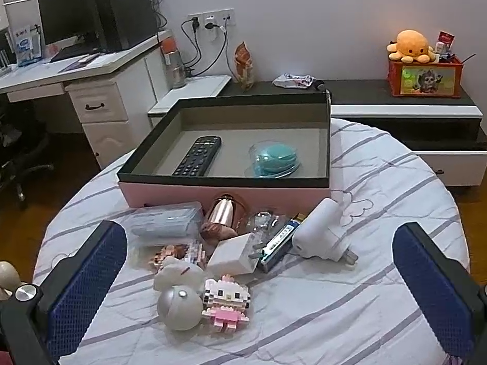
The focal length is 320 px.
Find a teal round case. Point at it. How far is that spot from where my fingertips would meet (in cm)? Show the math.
Where the fingertips would meet: pixel (260, 223), depth ≈ 12.9 cm
Teal round case: pixel (277, 159), depth ≈ 43.7 cm
Forward = object depth − fingertip depth = 43.7 − 12.9 = 30.8 cm
Right of the fingertips ≈ 2.6 cm
Down from the fingertips ≈ -0.3 cm
Total distance = √(forward² + right² + down²) = √(30.8² + 2.6² + (-0.3)²) = 30.9 cm
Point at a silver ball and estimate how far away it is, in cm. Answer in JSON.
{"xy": [178, 307], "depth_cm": 24.6}
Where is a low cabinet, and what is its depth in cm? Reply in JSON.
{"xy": [409, 101], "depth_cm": 124.6}
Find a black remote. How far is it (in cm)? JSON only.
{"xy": [197, 156], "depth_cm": 49.4}
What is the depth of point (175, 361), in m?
0.227
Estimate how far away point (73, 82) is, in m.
1.244
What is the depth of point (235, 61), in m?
1.521
